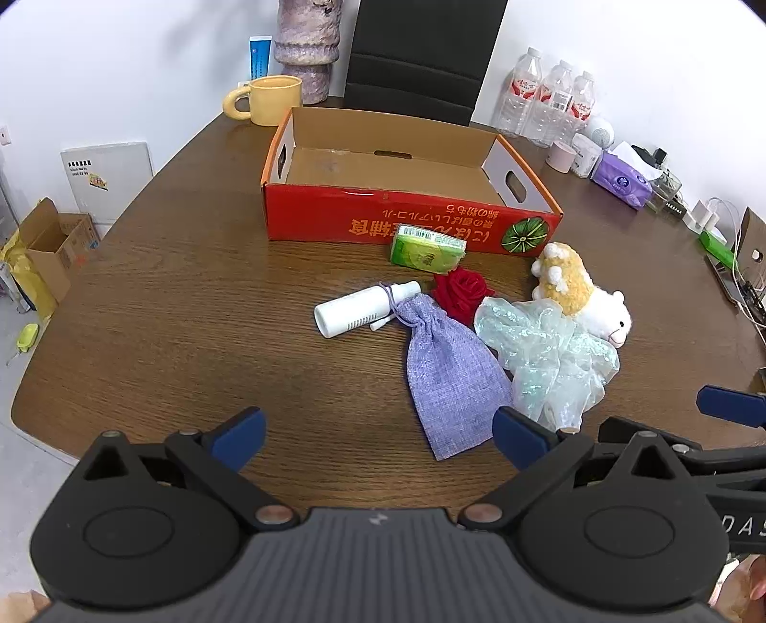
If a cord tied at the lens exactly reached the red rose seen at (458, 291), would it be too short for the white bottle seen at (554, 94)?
Yes.
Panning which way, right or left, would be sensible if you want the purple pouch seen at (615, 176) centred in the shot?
Right.
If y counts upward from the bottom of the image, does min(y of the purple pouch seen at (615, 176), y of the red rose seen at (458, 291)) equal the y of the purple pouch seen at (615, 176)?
No.
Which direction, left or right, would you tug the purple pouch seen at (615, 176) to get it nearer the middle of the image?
Left.
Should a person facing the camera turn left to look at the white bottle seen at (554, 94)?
Yes.
